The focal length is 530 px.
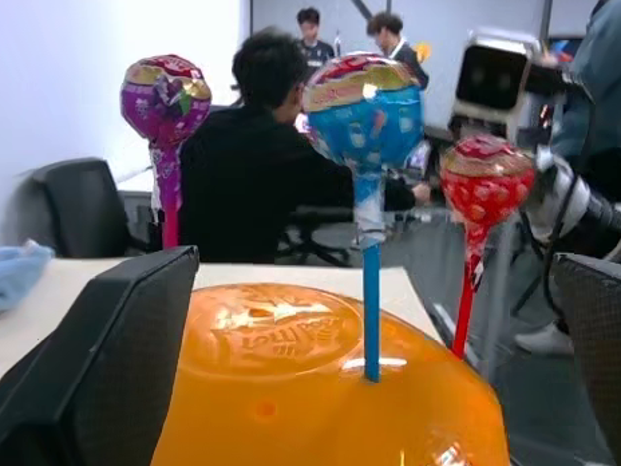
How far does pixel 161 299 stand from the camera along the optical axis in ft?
0.271

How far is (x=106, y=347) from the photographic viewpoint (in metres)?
0.066

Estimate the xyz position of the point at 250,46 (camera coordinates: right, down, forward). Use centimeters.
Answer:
(-12.6, -39.7, 112.8)

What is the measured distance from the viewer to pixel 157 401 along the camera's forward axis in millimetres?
77

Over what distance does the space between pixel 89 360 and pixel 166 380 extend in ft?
0.067

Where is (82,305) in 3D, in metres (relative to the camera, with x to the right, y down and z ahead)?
(-0.031, 0.010, 0.073)

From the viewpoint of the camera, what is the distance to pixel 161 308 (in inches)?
3.24

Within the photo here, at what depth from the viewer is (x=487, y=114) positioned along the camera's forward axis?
12.82 inches

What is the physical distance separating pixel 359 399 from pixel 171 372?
0.078m

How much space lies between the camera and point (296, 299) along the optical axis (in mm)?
203

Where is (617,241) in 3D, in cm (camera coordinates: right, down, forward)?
(23.6, 0.7, 39.2)

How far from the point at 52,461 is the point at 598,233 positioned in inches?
16.53

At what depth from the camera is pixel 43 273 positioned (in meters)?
0.746

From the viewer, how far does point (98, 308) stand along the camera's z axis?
71mm

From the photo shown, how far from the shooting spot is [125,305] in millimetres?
72
